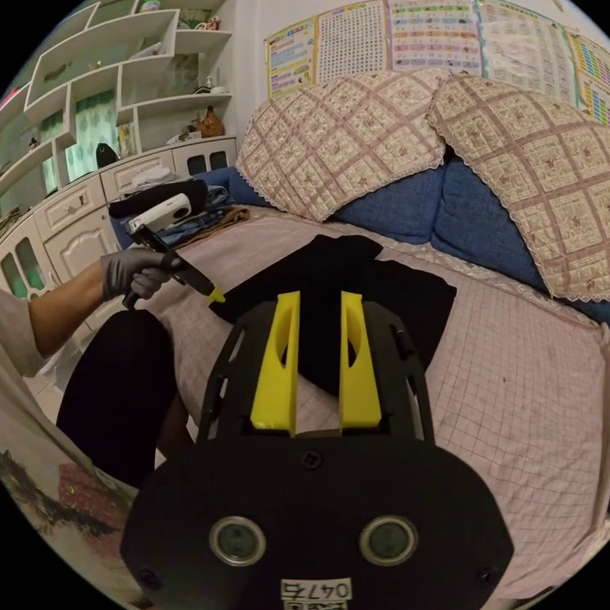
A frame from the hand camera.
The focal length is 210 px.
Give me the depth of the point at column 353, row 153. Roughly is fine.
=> It's roughly 62 cm from the lens.
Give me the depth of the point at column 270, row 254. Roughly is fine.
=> It's roughly 62 cm from the lens.
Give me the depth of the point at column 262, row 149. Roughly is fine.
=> It's roughly 90 cm from the lens.
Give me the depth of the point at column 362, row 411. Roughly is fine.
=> It's roughly 6 cm from the lens.
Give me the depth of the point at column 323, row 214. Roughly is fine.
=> It's roughly 76 cm from the lens.
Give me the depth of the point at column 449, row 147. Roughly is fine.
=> It's roughly 48 cm from the lens.
